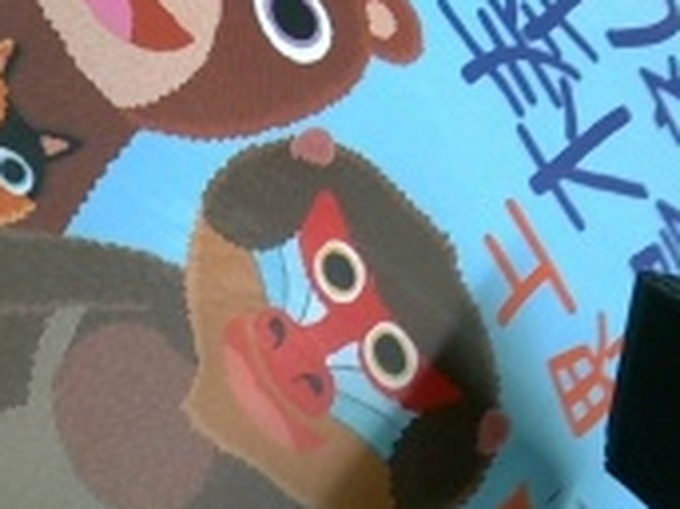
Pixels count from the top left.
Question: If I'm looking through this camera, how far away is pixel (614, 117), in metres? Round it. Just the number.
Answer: 0.14

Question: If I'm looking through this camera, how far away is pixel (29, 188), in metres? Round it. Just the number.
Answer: 0.07

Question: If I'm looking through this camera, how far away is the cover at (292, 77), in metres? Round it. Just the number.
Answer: 0.10

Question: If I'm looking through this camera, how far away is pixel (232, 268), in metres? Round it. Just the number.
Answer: 0.08

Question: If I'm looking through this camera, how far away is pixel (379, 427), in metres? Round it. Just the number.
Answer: 0.09

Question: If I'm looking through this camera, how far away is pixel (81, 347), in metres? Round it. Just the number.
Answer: 0.07

